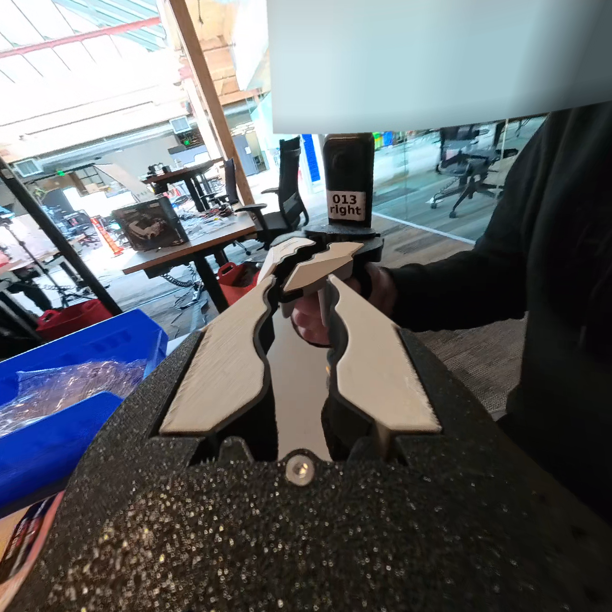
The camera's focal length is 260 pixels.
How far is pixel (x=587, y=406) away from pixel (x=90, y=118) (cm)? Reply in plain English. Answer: The actual distance between pixel (x=587, y=406) and pixel (x=90, y=118) is close to 669.6 cm.
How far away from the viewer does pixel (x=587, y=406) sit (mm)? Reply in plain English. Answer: The depth of pixel (x=587, y=406) is 201 mm.
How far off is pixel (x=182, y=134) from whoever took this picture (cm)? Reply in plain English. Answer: The camera is separated from pixel (x=182, y=134) by 475.4 cm.
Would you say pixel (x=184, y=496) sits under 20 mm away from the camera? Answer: no
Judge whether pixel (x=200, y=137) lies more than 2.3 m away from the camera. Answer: yes
